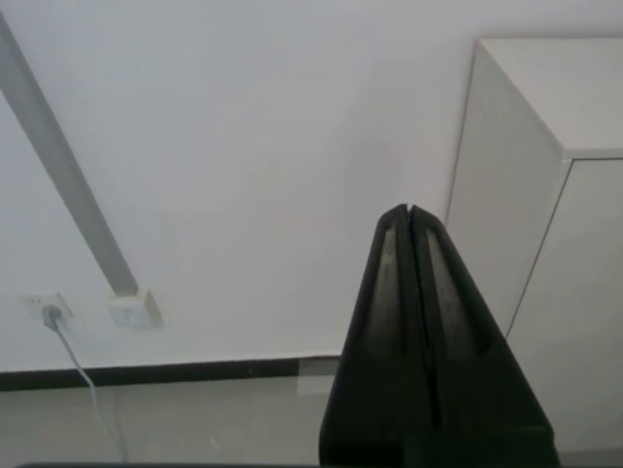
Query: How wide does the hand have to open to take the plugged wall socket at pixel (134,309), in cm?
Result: 8.6
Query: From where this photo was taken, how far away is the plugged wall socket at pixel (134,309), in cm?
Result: 84.8
